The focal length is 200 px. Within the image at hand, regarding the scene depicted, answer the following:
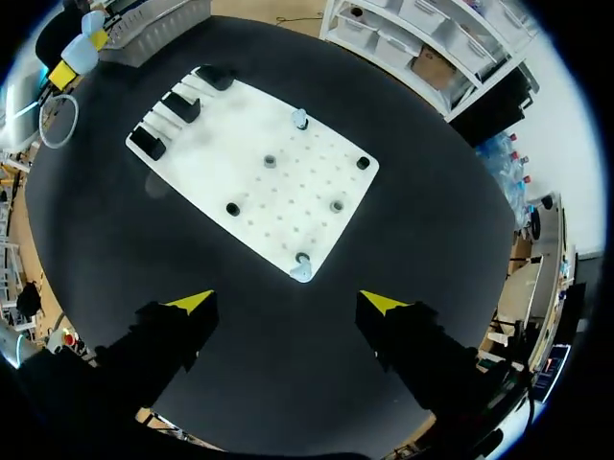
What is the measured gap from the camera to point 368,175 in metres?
0.212

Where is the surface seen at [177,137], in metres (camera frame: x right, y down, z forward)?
(-0.138, -0.102, 0.196)

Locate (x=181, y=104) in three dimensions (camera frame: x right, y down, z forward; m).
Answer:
(-0.130, -0.137, 0.177)

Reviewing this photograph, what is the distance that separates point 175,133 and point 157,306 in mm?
211

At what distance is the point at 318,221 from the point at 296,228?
0.023 meters

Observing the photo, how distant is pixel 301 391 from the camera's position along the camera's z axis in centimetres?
18.0

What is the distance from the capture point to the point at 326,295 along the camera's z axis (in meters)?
0.197

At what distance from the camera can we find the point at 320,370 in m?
0.186

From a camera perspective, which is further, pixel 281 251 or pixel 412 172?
pixel 412 172

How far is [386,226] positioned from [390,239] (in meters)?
0.015

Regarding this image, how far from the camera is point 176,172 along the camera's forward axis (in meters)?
0.192

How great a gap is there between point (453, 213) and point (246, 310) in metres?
0.298

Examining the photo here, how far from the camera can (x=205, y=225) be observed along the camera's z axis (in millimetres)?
193

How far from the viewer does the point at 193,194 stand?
191 mm

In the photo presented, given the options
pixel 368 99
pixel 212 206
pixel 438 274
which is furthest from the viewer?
pixel 368 99

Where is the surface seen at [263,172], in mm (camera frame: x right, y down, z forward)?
(-32, -52, 200)

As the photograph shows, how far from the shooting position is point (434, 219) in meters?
0.221

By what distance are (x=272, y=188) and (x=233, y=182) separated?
4.1 cm

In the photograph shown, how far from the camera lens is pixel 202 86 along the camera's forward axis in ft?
0.680

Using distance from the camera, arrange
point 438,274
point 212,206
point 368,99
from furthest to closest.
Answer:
point 368,99
point 438,274
point 212,206

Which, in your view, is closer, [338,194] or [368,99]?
[338,194]

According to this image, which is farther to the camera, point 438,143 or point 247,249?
point 438,143

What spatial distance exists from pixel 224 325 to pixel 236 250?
0.269 feet
